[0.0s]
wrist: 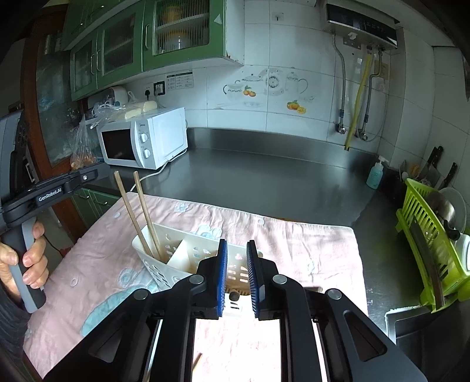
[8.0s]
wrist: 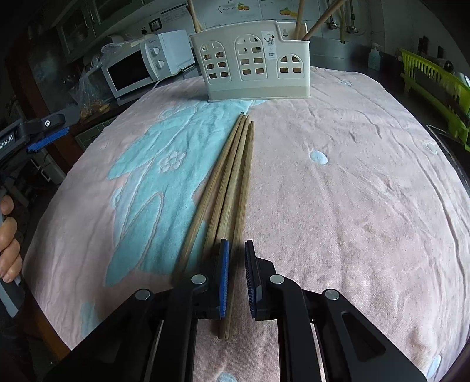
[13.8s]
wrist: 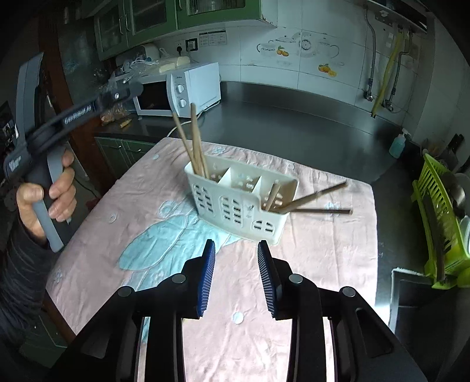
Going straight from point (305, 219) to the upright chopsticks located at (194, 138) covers 0.304 meters.
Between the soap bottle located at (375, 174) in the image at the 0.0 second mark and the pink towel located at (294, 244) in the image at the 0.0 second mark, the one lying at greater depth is the soap bottle.
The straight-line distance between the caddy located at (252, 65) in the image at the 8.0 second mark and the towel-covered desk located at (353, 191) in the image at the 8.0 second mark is 0.244 meters.
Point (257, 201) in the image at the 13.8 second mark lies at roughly 0.280 meters from the camera.
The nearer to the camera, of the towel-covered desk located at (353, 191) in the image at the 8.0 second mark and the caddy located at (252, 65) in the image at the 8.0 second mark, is the towel-covered desk.
